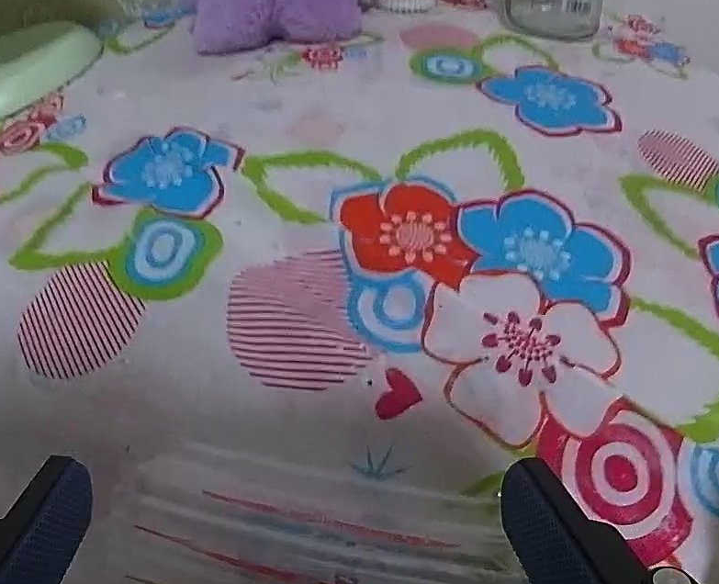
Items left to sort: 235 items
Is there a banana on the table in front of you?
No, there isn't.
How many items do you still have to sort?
I still have 235 items to sort.
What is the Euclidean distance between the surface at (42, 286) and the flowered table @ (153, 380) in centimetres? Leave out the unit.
7.6
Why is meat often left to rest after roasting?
Resting lets the juices settle back through the meat, so fewer run out when it is cut.
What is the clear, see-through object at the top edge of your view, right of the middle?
A glass jar or container.
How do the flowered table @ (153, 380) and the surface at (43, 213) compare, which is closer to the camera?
flowered table @ (153, 380)
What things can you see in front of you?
I can see a flower-patterned tablecloth, a fuzzy purple object, a clear glass container, a pale green object, a clear plastic item and my two dark gripper fingers.
